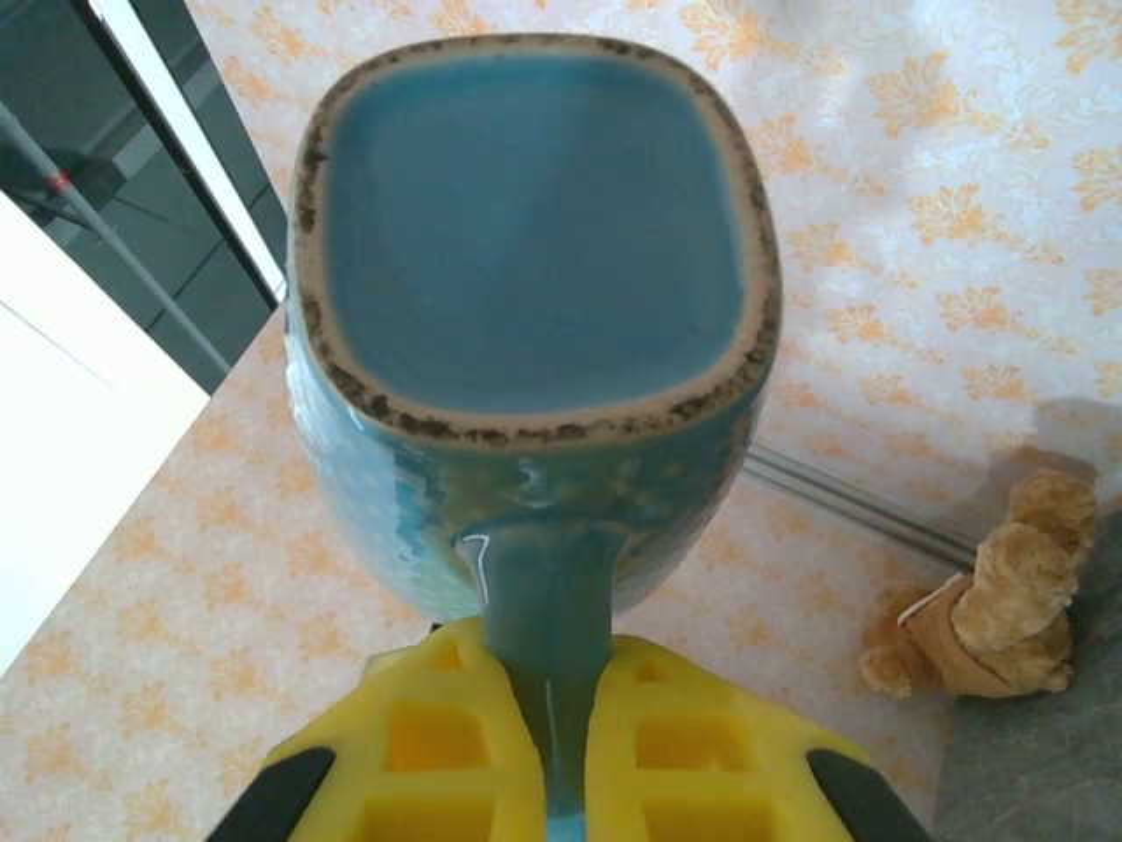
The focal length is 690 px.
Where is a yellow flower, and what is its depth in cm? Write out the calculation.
Location: (917, 100)
Edge pixels: (904, 61), (923, 127)
Size in the image = sqrt((923 - 904)**2 + (127 - 61)**2) = 69 px
Real size ~ 4.2 cm
Distance = focal length * real size / size in the image = 690 * 4.2 / 69 = 42.0 cm
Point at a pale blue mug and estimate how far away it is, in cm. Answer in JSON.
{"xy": [535, 297], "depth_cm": 7.5}
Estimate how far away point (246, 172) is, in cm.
216.8
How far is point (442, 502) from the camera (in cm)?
7.3
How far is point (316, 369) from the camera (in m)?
0.068
